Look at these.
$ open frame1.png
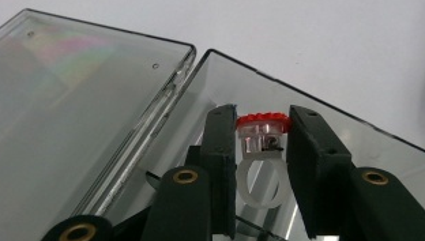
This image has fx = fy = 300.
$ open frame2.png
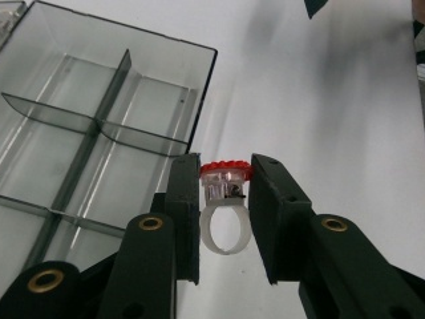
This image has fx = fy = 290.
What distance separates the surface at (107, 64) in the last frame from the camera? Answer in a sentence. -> The estimated depth of the surface at (107, 64) in the last frame from the camera is 218 millimetres.
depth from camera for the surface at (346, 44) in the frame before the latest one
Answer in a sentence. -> The depth at the surface at (346, 44) in the frame before the latest one is 219 millimetres.
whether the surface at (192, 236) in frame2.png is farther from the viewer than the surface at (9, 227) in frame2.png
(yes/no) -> no
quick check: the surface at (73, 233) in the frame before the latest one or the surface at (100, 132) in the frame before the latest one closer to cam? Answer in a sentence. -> Of the surface at (100, 132) in the frame before the latest one and the surface at (73, 233) in the frame before the latest one, the one nearer the lens is the surface at (73, 233) in the frame before the latest one.
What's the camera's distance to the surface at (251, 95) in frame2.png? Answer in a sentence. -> The distance between the lens and the surface at (251, 95) in frame2.png is 234 millimetres.
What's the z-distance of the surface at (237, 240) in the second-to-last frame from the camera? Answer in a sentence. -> The range from the camera to the surface at (237, 240) in the second-to-last frame is 146 millimetres.
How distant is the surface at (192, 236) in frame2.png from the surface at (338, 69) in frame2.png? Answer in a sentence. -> A string stretched from the surface at (338, 69) in frame2.png to the surface at (192, 236) in frame2.png would measure 239 millimetres.
